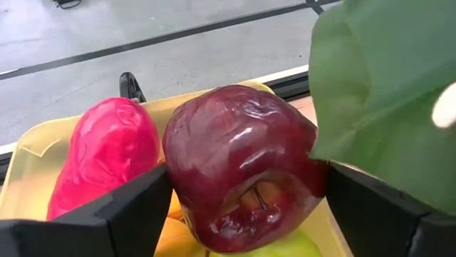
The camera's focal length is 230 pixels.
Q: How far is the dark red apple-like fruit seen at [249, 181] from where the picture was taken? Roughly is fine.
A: Approximately 0.08 m.
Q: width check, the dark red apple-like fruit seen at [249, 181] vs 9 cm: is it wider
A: No.
